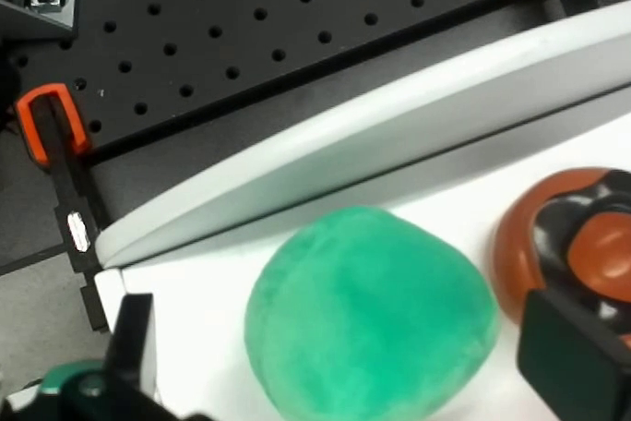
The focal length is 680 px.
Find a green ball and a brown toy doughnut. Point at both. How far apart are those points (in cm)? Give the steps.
Green ball: pixel (367, 328), depth ~ 16.4 cm
Brown toy doughnut: pixel (621, 254), depth ~ 19.5 cm
Offset across the image ~ 8.2 cm
Depth offset = 19.5 - 16.4 = 3.1 cm
Total distance = sqrt(offset across the image**2 + depth offset**2) = sqrt(8.2**2 + 3.1**2) = 8.8 cm
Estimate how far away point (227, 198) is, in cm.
20.3
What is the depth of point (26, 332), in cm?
109.1
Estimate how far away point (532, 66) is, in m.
0.183
